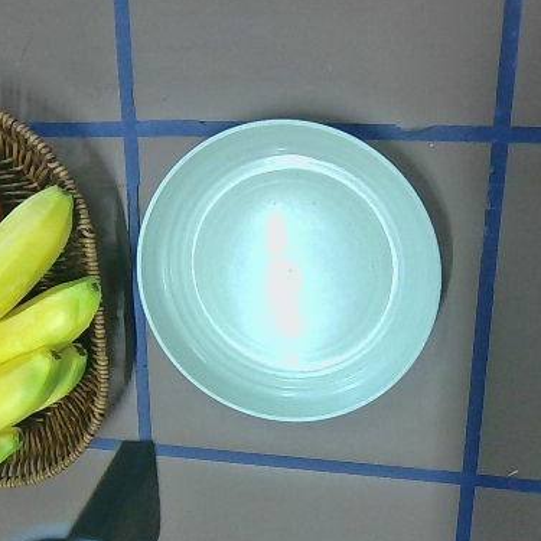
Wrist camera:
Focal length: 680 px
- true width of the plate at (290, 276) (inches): 7.7
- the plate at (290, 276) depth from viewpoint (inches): 17.7
